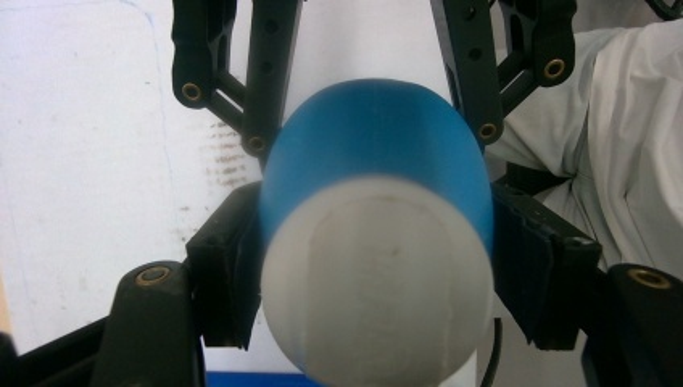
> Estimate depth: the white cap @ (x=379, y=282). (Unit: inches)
2.6
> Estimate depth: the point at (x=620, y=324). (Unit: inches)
2.4
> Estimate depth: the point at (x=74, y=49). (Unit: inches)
13.0
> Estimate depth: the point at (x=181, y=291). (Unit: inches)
2.6
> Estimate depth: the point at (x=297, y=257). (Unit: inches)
2.6
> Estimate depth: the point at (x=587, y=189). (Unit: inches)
18.0
